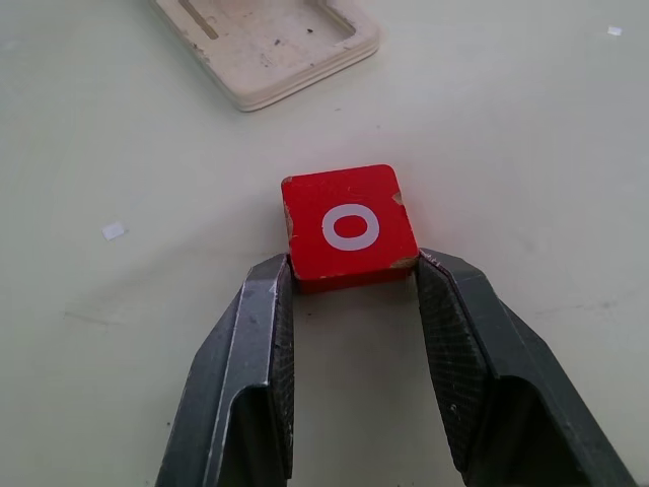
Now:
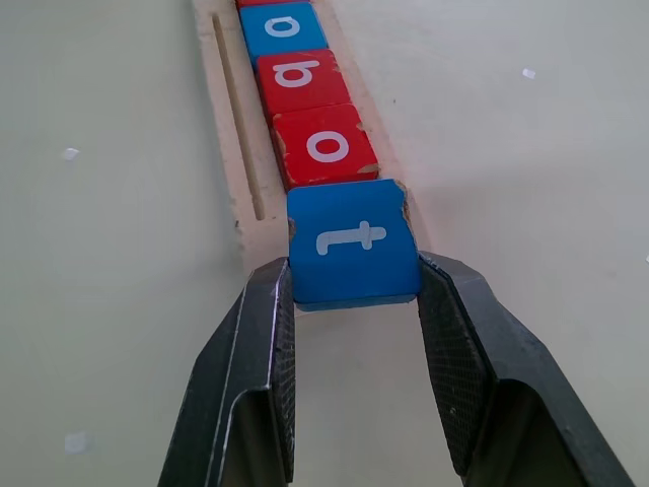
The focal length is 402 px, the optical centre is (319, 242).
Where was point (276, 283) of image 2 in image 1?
on the gripper
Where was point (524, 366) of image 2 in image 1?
on the gripper
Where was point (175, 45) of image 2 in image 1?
out of view
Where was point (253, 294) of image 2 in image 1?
on the gripper
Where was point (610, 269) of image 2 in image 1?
out of view
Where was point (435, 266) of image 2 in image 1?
on the gripper
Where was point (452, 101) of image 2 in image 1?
out of view
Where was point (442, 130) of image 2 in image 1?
out of view
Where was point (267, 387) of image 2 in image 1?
on the gripper
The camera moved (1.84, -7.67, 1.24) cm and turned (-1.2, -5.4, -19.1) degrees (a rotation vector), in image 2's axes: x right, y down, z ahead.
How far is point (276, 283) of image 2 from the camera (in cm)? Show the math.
Match in image 1: it moves with the camera, so can't triangulate
Estimated depth ≈ 8.1 cm
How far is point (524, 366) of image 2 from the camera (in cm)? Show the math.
Match in image 1: it moves with the camera, so can't triangulate
Estimated depth ≈ 5.8 cm
